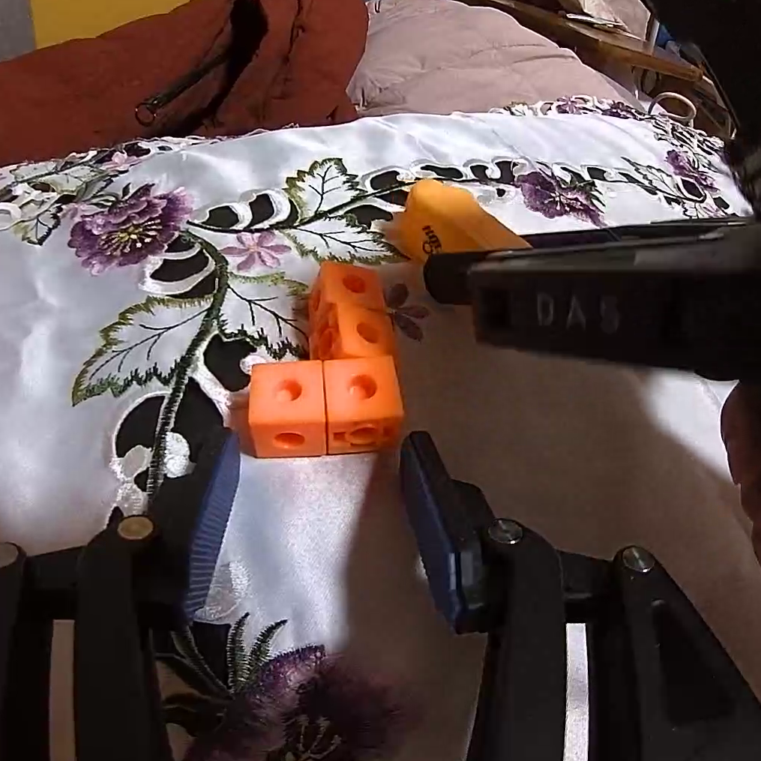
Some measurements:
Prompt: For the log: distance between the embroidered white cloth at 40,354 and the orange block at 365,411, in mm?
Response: around 123 millimetres

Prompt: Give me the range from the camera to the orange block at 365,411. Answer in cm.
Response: around 11.7 centimetres

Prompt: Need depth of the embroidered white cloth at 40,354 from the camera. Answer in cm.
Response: around 15.2 centimetres

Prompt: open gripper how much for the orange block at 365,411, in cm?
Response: around 2.0 centimetres

